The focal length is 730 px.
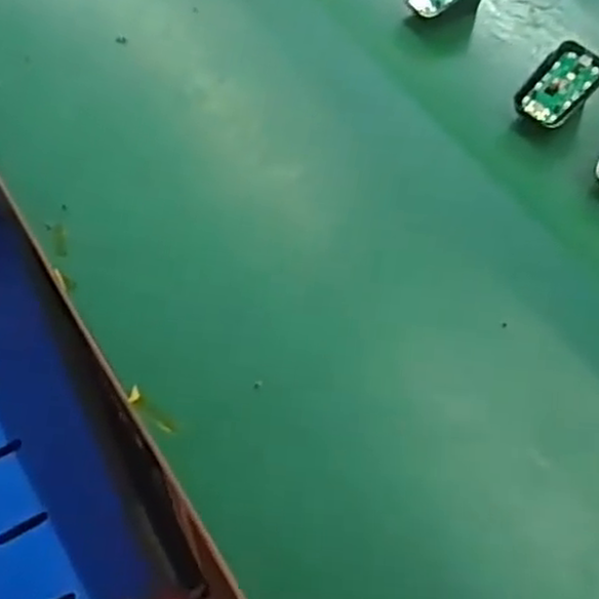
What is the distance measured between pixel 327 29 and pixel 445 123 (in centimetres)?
13.9

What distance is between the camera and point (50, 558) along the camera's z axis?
61.6 centimetres

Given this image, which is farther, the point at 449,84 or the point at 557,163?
the point at 449,84

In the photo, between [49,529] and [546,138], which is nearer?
[546,138]

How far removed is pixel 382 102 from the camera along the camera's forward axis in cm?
62.8

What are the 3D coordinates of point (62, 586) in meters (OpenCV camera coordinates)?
(-0.193, 0.233, 0.604)

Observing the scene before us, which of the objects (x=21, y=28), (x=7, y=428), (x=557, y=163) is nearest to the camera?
(x=557, y=163)

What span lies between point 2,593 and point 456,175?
1.669 ft

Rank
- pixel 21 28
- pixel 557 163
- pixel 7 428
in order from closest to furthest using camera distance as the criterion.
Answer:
pixel 557 163 → pixel 21 28 → pixel 7 428

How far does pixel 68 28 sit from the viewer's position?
0.603 metres

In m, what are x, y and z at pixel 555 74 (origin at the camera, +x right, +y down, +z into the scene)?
(0.196, -0.172, 0.544)

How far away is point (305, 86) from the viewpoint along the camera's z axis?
0.648 metres

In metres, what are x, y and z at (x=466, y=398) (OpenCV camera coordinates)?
(0.132, 0.078, 0.577)

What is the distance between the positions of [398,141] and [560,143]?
5.48 inches

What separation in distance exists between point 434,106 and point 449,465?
0.296m

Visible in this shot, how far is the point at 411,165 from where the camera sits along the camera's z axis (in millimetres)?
622

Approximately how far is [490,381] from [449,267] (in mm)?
101

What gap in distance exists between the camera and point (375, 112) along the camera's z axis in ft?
2.074

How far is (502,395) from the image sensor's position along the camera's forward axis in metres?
0.552

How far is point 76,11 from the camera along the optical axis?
61.2 cm

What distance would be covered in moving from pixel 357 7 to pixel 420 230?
0.679 feet

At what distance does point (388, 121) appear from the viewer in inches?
24.72
